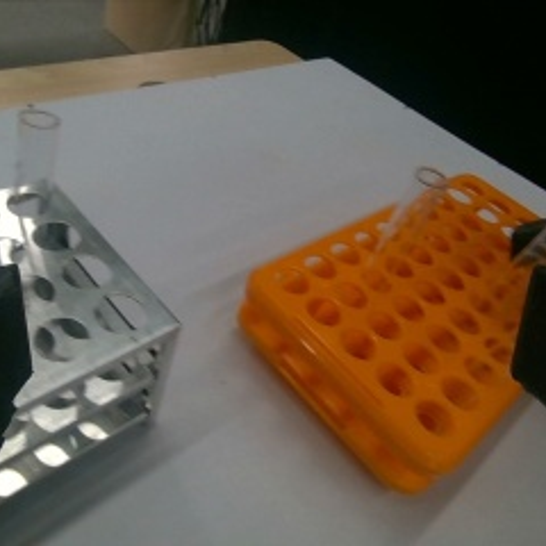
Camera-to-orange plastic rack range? 25 centimetres
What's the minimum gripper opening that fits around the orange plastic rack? 12 centimetres
